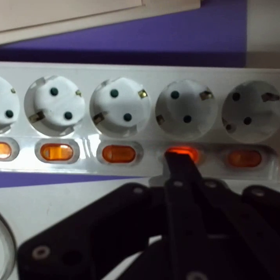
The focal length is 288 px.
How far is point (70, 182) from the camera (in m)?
0.237
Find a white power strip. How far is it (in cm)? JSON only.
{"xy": [88, 139], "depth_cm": 19.1}
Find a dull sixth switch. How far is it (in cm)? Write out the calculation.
Location: (244, 158)
Edges: (227, 158), (261, 158)
Size in pixels = 261 - 227 = 34 px
Actual size: about 2.3 cm
Depth = focal length * actual size / size in pixels = 288 * 2.3 / 34 = 19.5 cm
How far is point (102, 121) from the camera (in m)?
0.198
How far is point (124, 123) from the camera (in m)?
0.202
